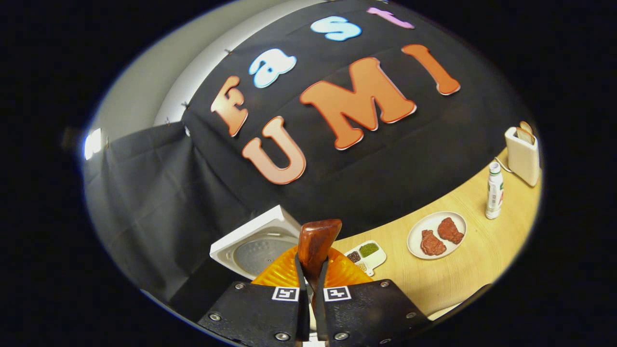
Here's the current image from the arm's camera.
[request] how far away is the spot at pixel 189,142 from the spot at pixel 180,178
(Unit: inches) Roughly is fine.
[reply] Just about 13 inches.
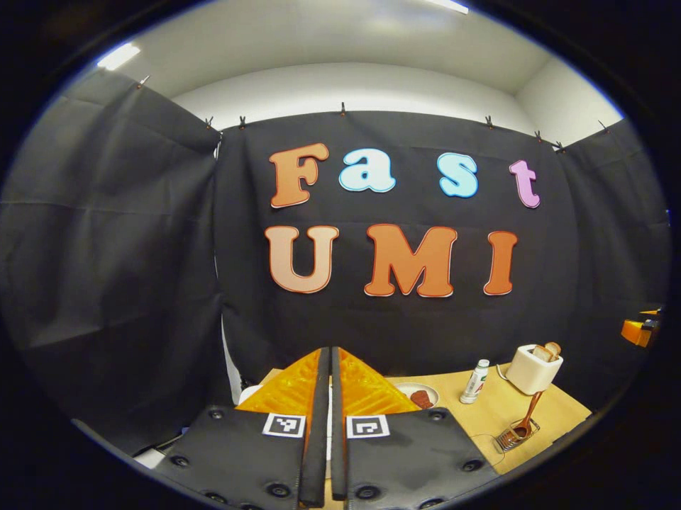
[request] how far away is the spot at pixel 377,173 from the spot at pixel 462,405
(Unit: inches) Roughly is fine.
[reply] Just about 41 inches.
